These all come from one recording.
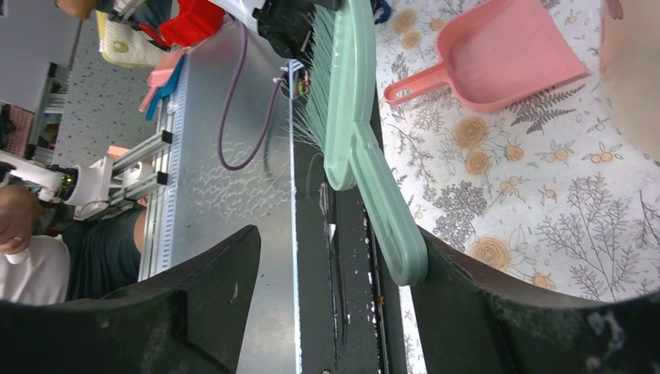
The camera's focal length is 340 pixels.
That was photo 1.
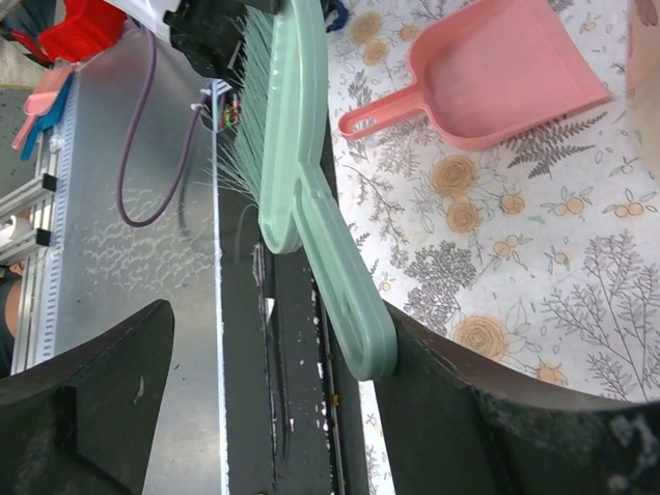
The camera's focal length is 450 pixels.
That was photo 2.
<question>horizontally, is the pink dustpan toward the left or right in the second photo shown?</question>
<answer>right</answer>
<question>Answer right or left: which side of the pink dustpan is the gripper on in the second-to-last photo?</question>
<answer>left</answer>
